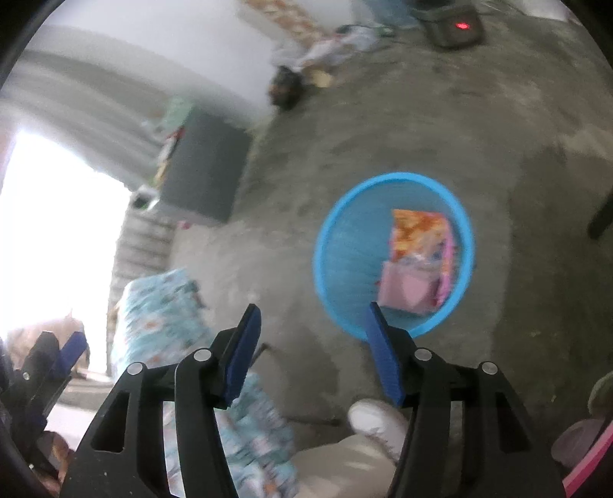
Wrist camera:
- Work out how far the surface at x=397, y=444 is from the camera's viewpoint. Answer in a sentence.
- I'd say 0.332 meters.
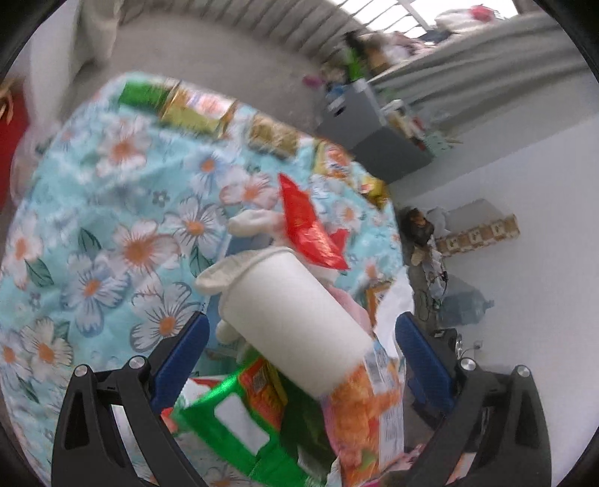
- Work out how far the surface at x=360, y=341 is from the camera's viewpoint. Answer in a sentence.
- I'd say 0.124 meters.
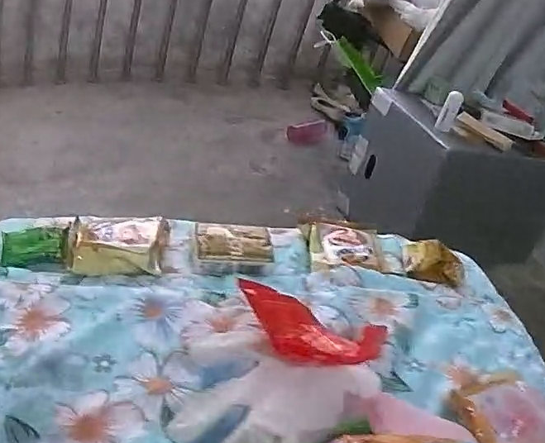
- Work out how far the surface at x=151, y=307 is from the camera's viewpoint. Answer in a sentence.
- I'd say 0.406 meters.
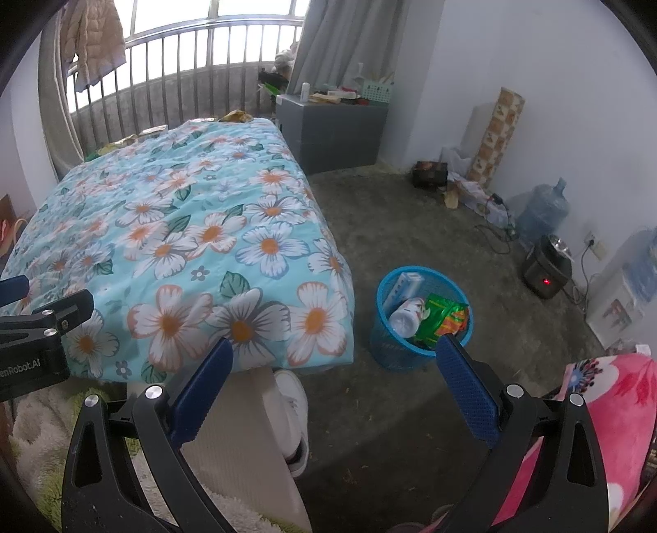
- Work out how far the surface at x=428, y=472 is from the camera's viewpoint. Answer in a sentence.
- I'd say 0.471 meters.
